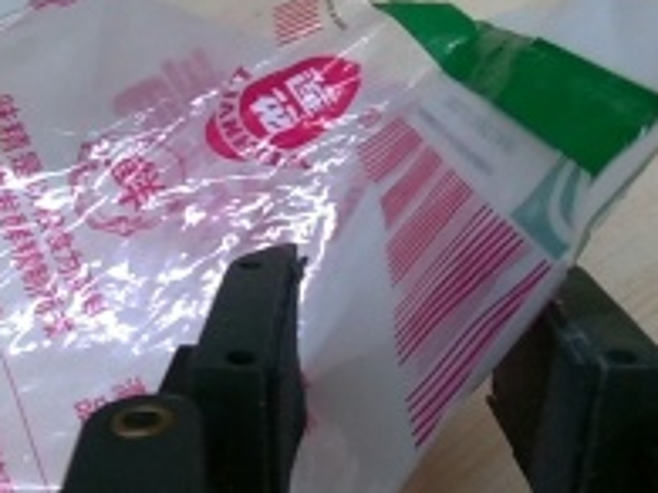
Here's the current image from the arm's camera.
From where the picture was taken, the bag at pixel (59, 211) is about 0.112 metres away.
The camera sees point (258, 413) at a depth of 0.073 metres.
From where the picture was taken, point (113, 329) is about 0.108 metres away.
